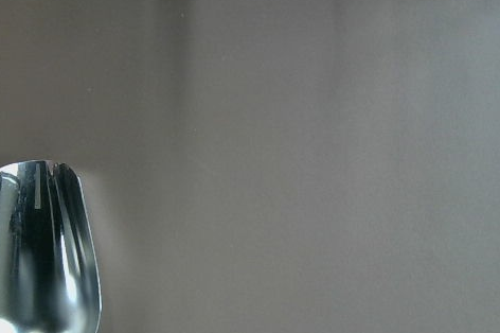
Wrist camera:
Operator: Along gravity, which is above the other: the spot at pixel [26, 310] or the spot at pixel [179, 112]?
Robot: The spot at pixel [26, 310] is higher.
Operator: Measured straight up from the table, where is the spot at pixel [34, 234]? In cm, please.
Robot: Its height is 1.9 cm.
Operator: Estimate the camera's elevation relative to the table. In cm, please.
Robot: The camera is at 34.6 cm.
